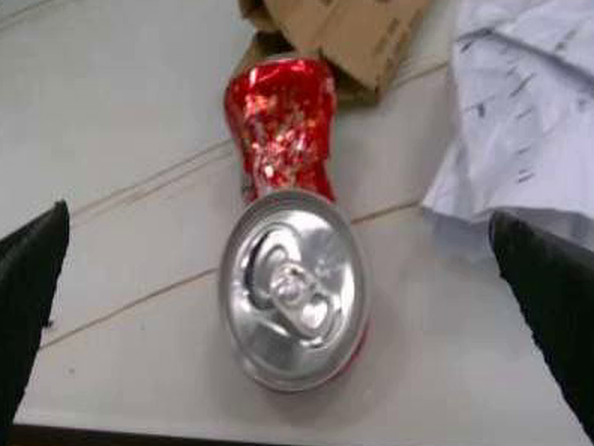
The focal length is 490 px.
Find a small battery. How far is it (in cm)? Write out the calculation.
Position in the image: (293, 286)
Endpoints: (219, 290), (368, 290)
Apparent size = 368 − 219 = 149 px
Real size ≈ 5.3 cm
Distance = focal length × real size ÷ apparent size = 490 × 5.3 ÷ 149 = 17.4 cm
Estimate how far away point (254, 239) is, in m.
0.183
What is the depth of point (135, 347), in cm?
22.4
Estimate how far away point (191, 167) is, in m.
0.294
